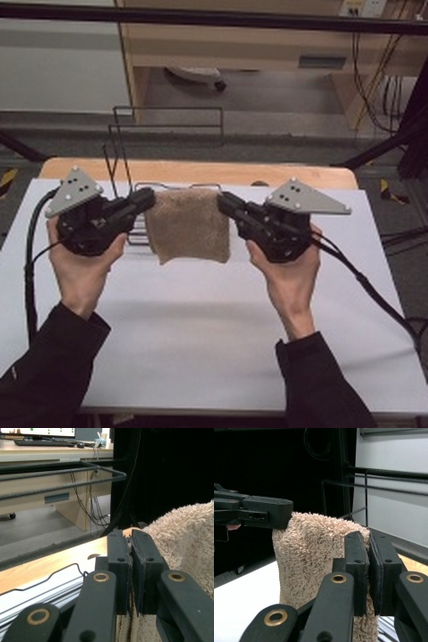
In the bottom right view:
Of the surface at (352,571) and the towel at pixel (312,548), which one is farther from the camera?
towel at pixel (312,548)
What's the straight distance from the surface at (287,593) over to the towel at pixel (312,548) in centimeters? Leave out the unit.
5.6
How far into the scene is the surface at (413,557), counting from the camera in centimeters? Leave out the unit.
149.6
distance camera the surface at (280,490)
I need it in centimeters. Leave out the unit.
144.7
How far from the camera would you say the surface at (287,593) is in centimeters? Leave out the unit.
19.5
How do the surface at (375,448) and the surface at (227,520) compare, which is closer to the camera?
surface at (227,520)
i need the depth for the surface at (227,521)
I need it in centimeters. Leave out the unit.
17.5
